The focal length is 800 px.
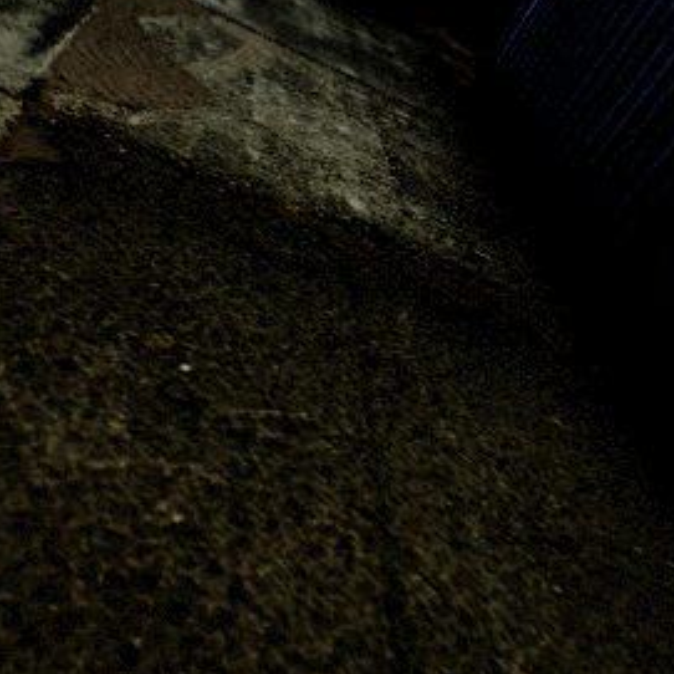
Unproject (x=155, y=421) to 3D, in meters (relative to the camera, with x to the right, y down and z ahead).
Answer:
(-0.72, 0.33, 3.09)

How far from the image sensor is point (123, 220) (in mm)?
4280

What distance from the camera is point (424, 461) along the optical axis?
3.86 metres

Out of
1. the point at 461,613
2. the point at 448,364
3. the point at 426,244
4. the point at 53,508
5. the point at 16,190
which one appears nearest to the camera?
the point at 53,508

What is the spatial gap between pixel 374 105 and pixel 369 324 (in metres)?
4.69

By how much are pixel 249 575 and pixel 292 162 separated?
4162 millimetres

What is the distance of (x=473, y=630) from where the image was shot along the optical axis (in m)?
3.08

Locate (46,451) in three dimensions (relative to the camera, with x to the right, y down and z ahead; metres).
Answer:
(-1.02, 0.40, 2.66)

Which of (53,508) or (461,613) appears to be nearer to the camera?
(53,508)

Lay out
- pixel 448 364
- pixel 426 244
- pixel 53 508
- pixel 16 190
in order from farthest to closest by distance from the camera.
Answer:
pixel 426 244
pixel 448 364
pixel 16 190
pixel 53 508

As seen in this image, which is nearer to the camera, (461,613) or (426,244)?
(461,613)

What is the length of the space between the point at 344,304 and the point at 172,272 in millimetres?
1115

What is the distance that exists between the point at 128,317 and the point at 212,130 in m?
2.81

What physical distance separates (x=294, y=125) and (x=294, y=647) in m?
5.28

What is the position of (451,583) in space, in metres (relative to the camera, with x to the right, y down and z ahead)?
(0.45, 0.99, 3.24)

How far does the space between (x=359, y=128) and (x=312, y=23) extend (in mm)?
3435

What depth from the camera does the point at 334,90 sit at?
28.1ft

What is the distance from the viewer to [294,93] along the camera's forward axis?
25.6 ft

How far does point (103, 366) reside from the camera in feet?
10.5

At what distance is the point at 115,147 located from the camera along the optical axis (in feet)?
16.3

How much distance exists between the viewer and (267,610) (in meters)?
2.61

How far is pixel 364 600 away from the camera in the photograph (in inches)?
114
